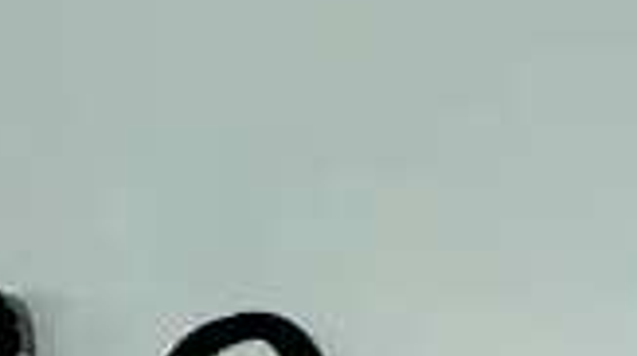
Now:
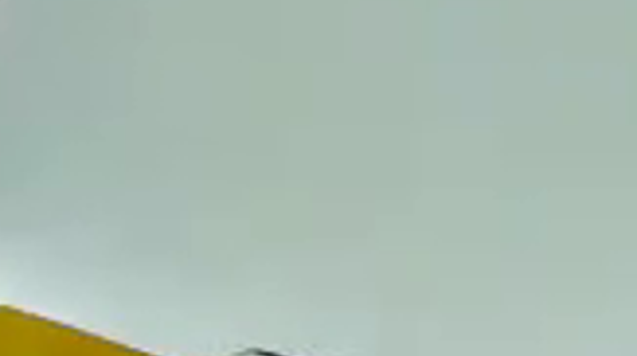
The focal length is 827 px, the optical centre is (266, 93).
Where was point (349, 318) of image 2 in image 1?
[12, 255]
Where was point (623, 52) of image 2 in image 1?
[152, 59]
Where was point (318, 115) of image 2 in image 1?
out of view
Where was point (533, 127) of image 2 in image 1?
[106, 113]
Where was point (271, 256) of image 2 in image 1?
out of view
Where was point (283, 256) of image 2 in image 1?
out of view
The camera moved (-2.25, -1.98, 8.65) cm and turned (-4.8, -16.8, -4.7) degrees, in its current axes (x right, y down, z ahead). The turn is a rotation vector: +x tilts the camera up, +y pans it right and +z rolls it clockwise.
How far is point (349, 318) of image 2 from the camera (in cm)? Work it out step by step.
In image 1: (12, 255)
Lens distortion: too large to triangulate
Depth by eye ≈ 15.4 cm
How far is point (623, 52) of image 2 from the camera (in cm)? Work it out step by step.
In image 1: (152, 59)
Lens distortion: too large to triangulate
Depth by eye ≈ 12.3 cm
